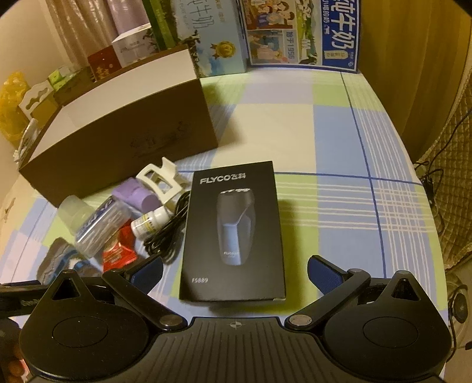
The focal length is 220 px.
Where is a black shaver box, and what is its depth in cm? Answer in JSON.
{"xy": [233, 257], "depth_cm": 15.9}
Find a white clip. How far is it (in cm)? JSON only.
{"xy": [166, 173], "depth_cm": 28.2}
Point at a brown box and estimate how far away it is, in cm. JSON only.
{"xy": [143, 115], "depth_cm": 24.8}
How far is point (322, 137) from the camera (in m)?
0.305
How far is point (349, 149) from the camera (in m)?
0.283
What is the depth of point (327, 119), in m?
0.327
